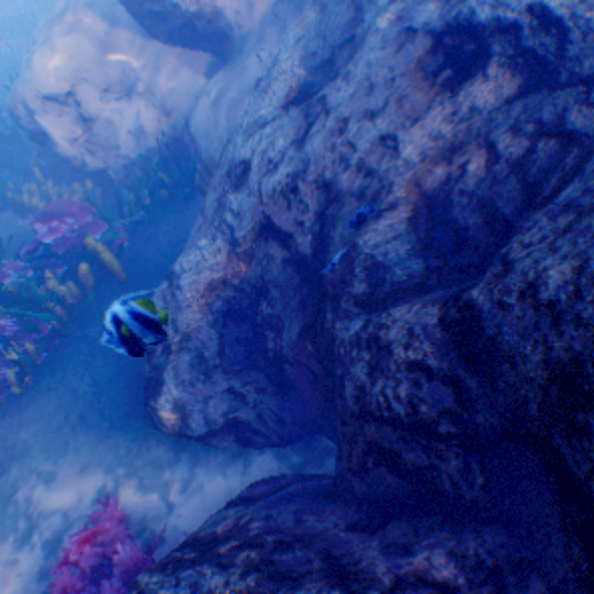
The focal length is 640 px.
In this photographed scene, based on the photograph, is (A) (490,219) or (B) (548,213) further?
(A) (490,219)

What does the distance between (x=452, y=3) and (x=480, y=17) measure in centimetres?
47

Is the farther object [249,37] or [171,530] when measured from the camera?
[249,37]

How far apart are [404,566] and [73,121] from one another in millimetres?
9141

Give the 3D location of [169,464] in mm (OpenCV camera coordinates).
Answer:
(-1307, 1719, 6342)

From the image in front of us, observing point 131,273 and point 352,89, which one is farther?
point 131,273

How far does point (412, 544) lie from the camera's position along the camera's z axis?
164 inches

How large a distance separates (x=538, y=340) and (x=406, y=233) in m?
1.89

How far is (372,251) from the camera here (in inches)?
204

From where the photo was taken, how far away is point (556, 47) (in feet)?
16.3

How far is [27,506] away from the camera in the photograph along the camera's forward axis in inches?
253

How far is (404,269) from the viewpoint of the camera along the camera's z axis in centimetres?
506

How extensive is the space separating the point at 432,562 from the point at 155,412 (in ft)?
11.5

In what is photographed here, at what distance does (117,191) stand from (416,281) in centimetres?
688

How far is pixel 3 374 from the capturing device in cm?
777

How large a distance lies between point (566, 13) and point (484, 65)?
649mm

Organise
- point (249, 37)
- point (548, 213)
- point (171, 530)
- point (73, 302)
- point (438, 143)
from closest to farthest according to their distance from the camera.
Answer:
point (548, 213), point (438, 143), point (171, 530), point (73, 302), point (249, 37)

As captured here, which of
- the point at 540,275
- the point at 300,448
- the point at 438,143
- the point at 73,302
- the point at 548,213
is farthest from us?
the point at 73,302

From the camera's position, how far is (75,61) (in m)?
10.3

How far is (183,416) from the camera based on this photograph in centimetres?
650

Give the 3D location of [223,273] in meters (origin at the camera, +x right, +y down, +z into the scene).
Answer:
(-0.79, -0.22, 6.80)

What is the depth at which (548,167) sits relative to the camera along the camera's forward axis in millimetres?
4543

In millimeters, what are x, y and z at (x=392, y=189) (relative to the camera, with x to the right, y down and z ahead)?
(749, -843, 5318)
